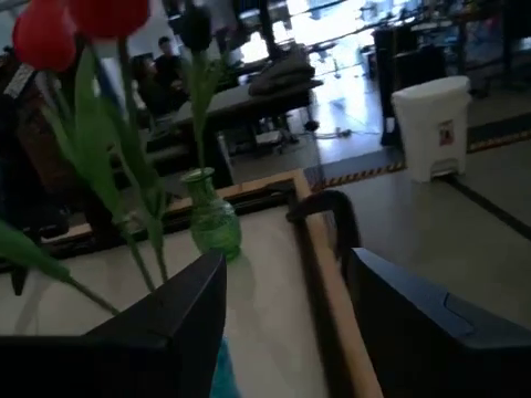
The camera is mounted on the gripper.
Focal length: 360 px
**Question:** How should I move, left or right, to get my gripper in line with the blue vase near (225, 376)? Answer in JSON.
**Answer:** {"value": "left"}

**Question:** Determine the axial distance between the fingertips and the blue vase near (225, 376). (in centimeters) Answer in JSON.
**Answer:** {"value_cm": 10.9}

